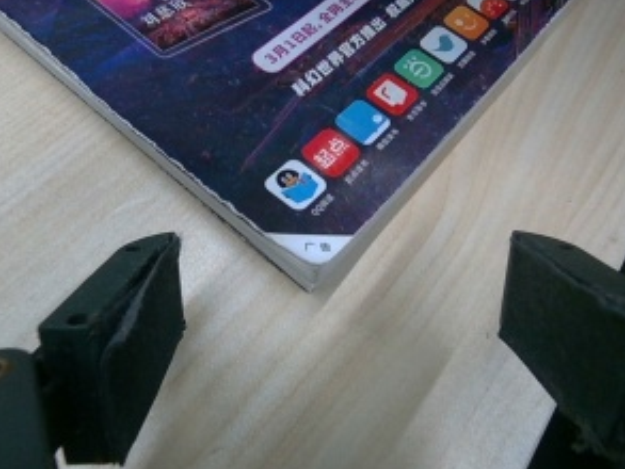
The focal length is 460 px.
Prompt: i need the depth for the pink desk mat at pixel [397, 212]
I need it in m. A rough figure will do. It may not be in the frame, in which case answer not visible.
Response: not visible

Prompt: Tell me how far into the scene the magazine at pixel [314, 254] sits, measured from the camera. I need it in m. A rough figure will do. It may not be in the frame, in which case answer not visible.
Response: About 0.11 metres from the camera.

